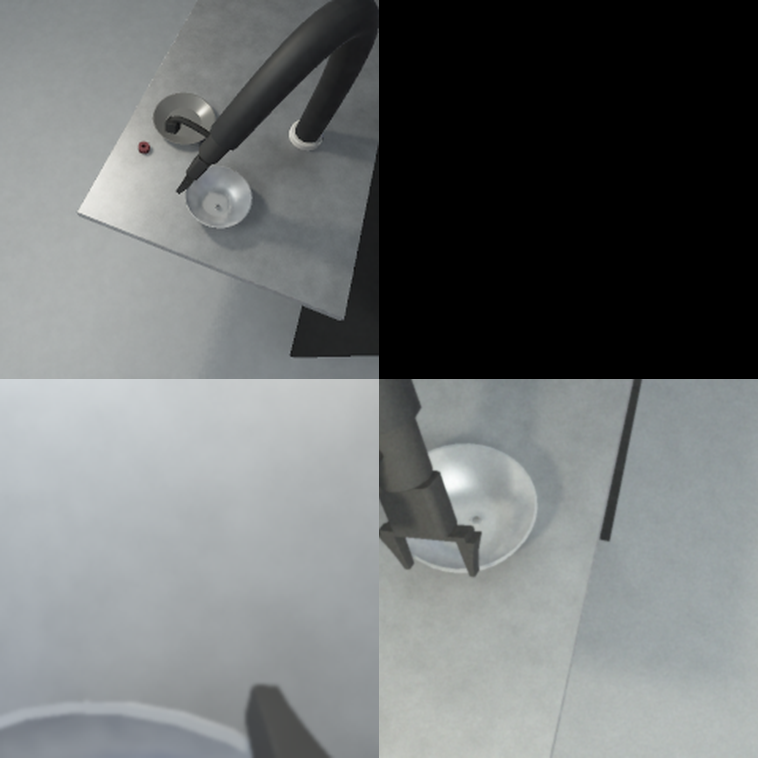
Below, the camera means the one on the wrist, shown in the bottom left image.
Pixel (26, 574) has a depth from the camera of 7.9in.
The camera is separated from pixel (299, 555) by 7.2in.
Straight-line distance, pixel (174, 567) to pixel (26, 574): 2.1in.
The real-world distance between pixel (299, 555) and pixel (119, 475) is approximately 2.4in.
